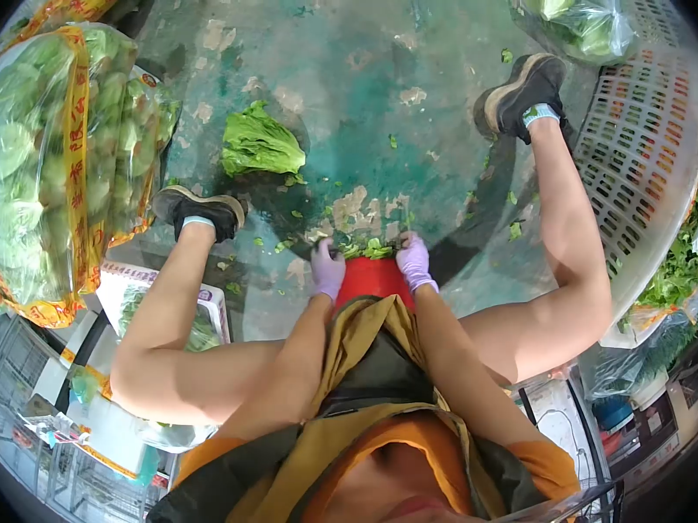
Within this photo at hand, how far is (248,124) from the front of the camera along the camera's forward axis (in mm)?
385

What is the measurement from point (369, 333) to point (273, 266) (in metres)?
0.35

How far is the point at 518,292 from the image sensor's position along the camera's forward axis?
757mm

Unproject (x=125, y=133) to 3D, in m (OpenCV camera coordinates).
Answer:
(-0.363, -0.207, 0.280)

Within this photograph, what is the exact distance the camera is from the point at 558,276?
334 millimetres

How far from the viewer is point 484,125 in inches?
17.68

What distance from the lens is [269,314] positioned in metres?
0.77

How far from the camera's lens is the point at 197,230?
18.09 inches

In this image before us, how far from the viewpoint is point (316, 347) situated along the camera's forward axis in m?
0.39

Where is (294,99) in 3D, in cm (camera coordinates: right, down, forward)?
(-10.4, -30.7, 43.2)

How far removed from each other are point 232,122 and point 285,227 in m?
0.29

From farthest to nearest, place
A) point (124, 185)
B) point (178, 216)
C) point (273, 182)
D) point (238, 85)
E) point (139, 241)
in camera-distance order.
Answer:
point (139, 241), point (273, 182), point (178, 216), point (238, 85), point (124, 185)

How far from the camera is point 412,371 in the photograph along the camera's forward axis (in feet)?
1.27

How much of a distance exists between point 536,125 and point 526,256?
1.451ft

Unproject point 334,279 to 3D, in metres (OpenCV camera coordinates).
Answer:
(-0.030, 0.037, 0.541)

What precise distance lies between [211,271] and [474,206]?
0.71 metres

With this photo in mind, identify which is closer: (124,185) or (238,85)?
(124,185)

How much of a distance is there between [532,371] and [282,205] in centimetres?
58.1

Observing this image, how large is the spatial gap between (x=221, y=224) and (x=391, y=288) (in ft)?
1.27

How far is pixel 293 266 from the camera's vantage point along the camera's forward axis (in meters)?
0.67

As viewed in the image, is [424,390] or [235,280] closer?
[424,390]

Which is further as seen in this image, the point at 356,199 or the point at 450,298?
the point at 450,298

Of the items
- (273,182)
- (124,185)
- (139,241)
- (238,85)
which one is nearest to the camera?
(124,185)
